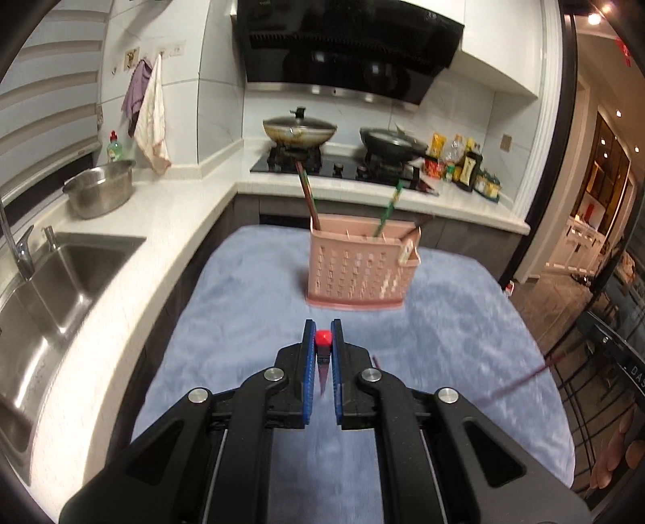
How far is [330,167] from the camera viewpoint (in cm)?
101.0

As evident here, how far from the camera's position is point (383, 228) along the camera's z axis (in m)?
0.41

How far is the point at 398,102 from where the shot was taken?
1047 millimetres

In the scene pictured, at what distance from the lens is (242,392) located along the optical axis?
64mm

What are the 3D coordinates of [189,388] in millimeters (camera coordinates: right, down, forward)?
(-180, 171, 268)

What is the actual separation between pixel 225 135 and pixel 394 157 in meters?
0.75

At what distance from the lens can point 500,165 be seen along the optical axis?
1.08 m

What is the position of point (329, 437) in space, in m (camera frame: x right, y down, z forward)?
(0.008, 0.214, 0.246)

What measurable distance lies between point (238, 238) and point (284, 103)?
922 millimetres

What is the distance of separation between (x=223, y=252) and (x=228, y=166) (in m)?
0.53

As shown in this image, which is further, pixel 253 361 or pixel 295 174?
pixel 295 174

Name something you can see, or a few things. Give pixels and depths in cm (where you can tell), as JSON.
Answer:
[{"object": "bright red chopstick", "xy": [323, 337]}, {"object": "blue cloth", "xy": [250, 323], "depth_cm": 38.1}]

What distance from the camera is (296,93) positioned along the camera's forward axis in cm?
106.8

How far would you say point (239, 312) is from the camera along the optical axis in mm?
396

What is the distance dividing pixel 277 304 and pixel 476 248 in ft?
3.16

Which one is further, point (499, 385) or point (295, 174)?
point (295, 174)

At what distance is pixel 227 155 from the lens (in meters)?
0.97

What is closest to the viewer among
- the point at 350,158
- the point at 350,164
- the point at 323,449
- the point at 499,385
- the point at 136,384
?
the point at 323,449
